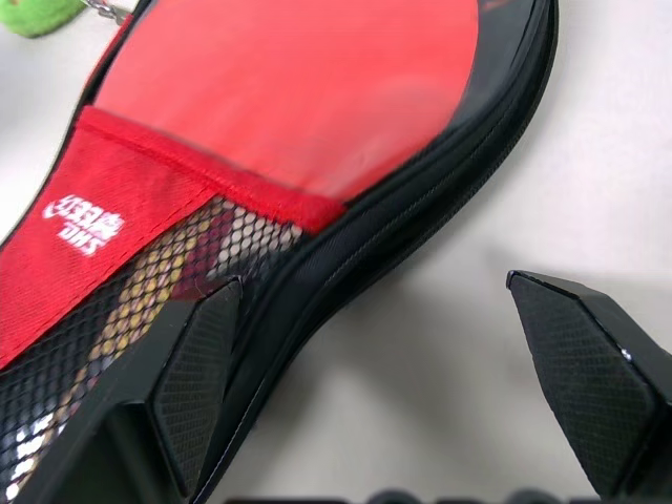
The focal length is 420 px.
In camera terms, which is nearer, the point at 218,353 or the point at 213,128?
the point at 218,353

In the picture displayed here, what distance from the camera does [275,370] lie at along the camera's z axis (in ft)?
0.356

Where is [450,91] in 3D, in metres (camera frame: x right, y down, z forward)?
(0.034, -0.045, 0.116)

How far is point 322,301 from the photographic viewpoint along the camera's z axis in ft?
0.366

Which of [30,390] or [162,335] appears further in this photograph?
[30,390]

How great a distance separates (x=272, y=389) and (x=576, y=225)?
0.331 feet

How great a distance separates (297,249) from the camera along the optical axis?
0.112m

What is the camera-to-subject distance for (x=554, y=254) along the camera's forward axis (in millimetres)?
121

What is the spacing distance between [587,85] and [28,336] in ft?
0.643

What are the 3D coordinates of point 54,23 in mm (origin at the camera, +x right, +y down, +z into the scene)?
(-154, -128, 228)

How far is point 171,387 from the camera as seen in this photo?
0.209 feet

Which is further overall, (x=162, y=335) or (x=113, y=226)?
(x=113, y=226)

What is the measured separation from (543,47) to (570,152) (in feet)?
0.114

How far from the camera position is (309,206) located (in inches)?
4.58

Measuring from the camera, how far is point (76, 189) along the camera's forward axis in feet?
0.471

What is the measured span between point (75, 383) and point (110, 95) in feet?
0.361

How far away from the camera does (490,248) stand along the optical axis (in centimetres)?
12.6

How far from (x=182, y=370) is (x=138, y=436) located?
12mm

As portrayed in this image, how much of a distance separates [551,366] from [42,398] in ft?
0.437

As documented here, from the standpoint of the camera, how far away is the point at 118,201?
0.136 metres

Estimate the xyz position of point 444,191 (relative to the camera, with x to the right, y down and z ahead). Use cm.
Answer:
(3.2, -1.7, 11.7)
